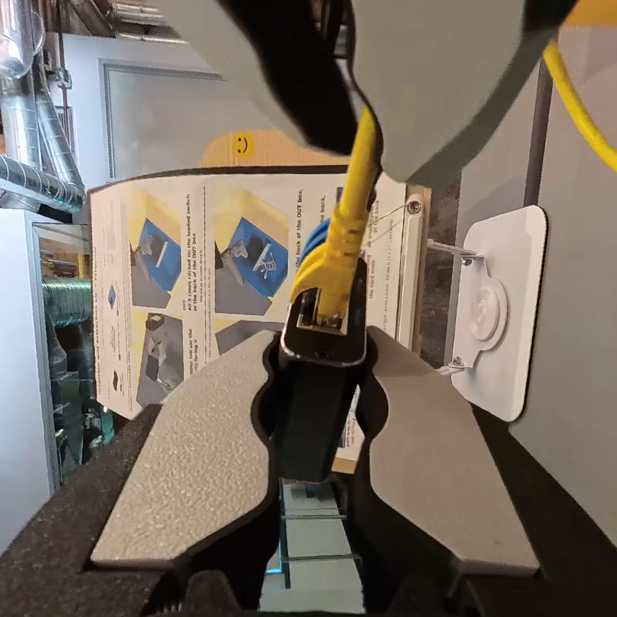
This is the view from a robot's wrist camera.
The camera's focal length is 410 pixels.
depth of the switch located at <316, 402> Approximately 106 mm
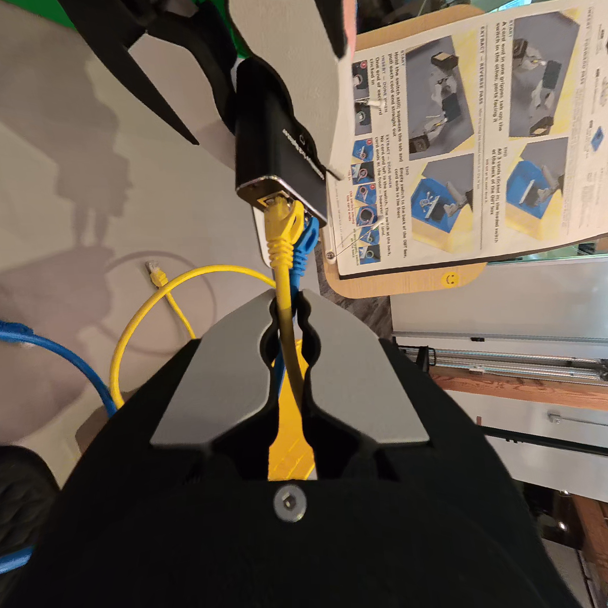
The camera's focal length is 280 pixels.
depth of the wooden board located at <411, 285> Approximately 440 mm
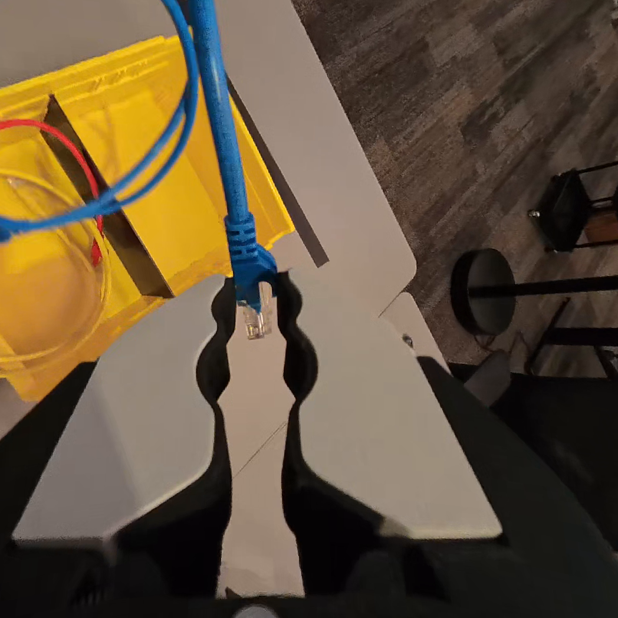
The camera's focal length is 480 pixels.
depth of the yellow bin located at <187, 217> Approximately 520 mm
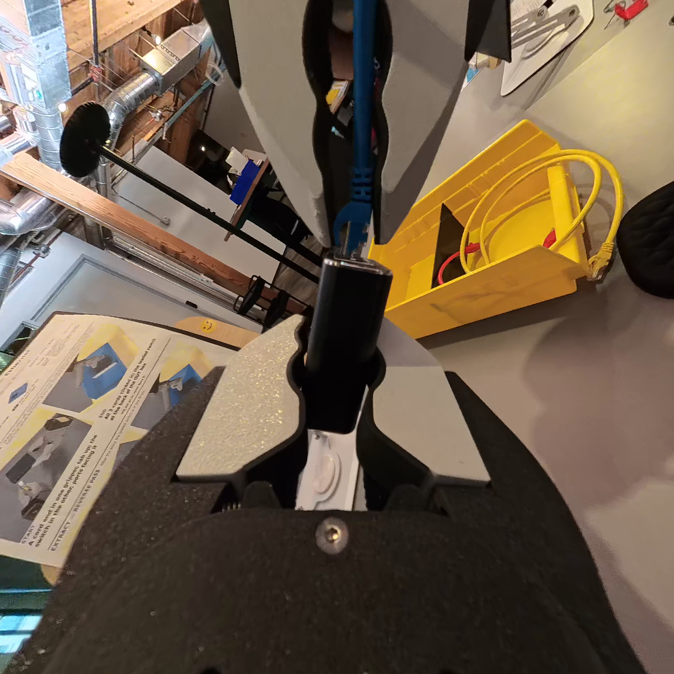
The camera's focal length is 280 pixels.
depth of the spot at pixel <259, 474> Approximately 65 mm
